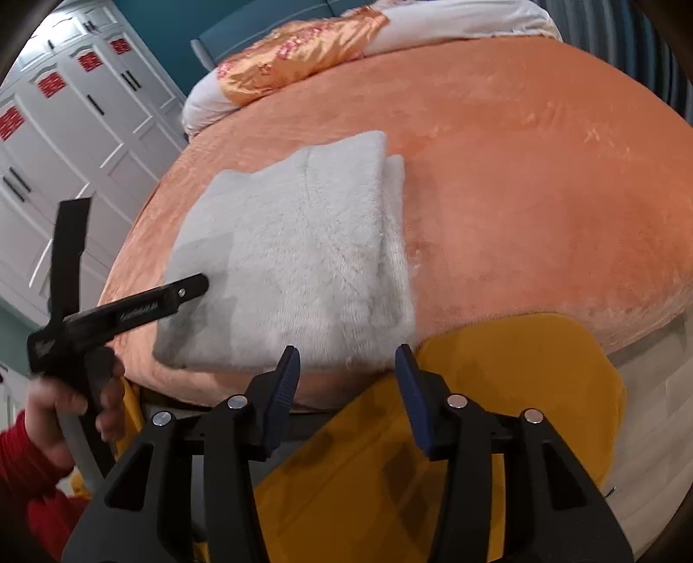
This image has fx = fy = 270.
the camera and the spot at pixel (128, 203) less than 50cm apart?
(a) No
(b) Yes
(a) No
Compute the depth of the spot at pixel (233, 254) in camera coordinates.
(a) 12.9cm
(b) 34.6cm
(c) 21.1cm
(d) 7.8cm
(c) 21.1cm
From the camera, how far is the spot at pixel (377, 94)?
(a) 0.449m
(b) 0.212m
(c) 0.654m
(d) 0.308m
(a) 0.449m
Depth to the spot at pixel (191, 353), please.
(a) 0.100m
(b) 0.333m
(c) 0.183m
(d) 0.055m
(c) 0.183m
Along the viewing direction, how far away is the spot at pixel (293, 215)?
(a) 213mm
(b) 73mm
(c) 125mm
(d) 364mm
(a) 213mm
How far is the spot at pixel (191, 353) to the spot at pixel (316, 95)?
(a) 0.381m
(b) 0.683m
(b) 0.683m
